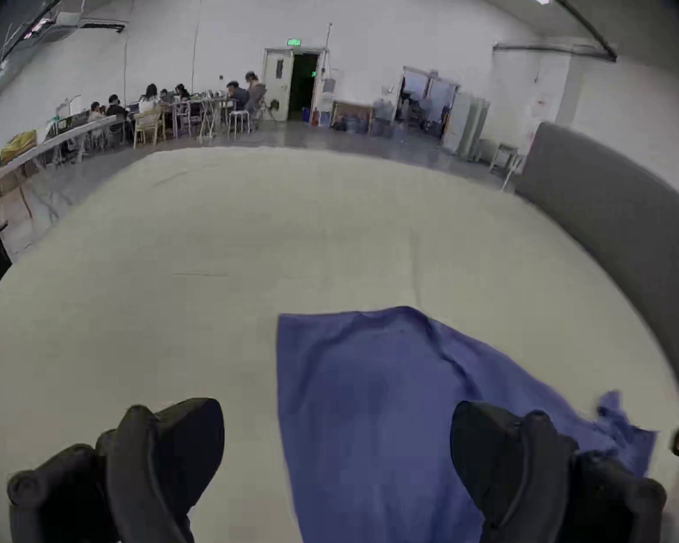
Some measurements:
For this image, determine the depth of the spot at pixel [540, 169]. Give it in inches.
37.5 inches.

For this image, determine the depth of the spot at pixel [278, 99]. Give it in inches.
214.7 inches.

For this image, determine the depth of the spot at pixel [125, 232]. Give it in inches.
15.2 inches.

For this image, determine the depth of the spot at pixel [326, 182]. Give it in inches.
26.7 inches.

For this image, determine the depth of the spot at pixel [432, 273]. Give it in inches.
15.8 inches.

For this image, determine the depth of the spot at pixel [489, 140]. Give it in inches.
242.8 inches.

